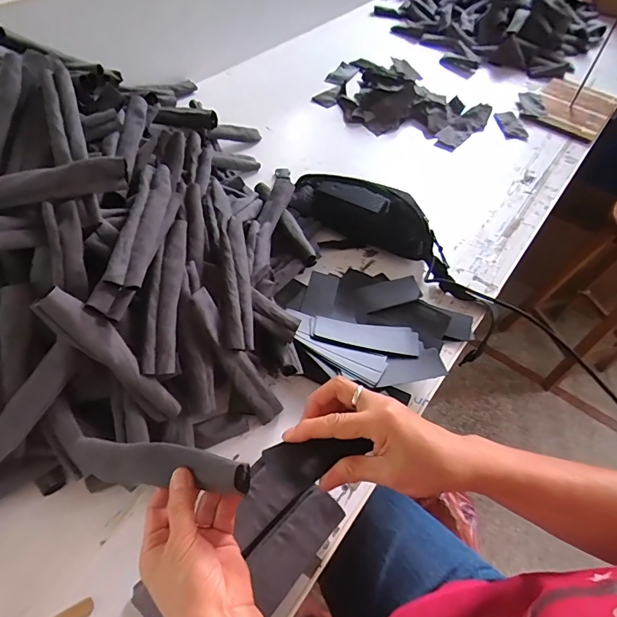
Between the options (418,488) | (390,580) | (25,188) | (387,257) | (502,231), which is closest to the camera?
(418,488)

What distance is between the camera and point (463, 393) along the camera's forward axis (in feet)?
4.636

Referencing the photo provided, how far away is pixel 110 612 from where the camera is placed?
41.7cm

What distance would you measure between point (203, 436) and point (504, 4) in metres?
1.512

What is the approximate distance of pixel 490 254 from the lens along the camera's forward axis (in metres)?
0.771

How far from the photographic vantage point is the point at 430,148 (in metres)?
0.986

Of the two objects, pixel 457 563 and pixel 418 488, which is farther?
pixel 457 563

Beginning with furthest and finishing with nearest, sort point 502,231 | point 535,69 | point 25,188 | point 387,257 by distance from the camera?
point 535,69 → point 502,231 → point 387,257 → point 25,188

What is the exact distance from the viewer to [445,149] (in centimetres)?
98.8

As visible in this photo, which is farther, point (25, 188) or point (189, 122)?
point (189, 122)

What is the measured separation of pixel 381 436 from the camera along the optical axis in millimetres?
334

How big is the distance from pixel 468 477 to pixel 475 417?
1.150 meters

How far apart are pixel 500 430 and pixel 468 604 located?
1.119m

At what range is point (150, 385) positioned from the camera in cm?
46.3

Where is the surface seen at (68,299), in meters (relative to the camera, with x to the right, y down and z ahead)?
(-0.235, -0.009, 0.410)

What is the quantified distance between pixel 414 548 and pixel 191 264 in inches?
17.58

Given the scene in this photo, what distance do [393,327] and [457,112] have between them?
2.338 feet

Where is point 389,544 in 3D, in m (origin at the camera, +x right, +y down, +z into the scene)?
(0.102, 0.297, 0.528)

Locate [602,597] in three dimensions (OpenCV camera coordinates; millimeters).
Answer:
(188, 185, 268)

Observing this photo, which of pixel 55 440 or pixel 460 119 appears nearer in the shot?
pixel 55 440

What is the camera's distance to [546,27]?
48.54 inches

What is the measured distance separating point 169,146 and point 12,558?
52.0 centimetres

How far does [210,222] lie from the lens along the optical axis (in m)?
0.605
